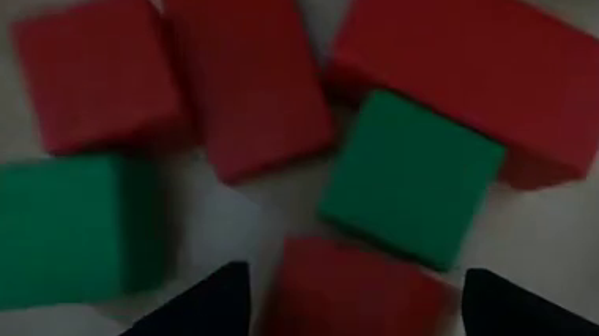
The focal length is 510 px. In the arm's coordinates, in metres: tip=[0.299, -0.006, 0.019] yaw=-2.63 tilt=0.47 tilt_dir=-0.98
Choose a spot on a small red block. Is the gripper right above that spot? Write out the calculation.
Small red block: at (357, 314)
Where the gripper would land: (362, 284)
Error right in the picture ≈ -0.001 m
Error up in the picture ≈ -0.006 m
Picture right, in the arm's axes = (cos(yaw), sin(yaw)) = (cos(-2.63), sin(-2.63)) = (-0.872, -0.490)
Picture up, in the arm's axes = (-sin(yaw), cos(yaw)) = (0.490, -0.872)
Move = error right · picture right + error up · picture up = -0.001 · (-0.872, -0.490) + (-0.006) · (0.490, -0.872) = (-0.002, 0.006) m
New position = tip + move = (0.299, -0.006) + (-0.002, 0.006) = (0.297, 0.000) m
Distance to move = √((-0.002)² + 0.006²) = 0.006 m
Lined up (within 0.02 m)? 0.006 < 0.02, so yes
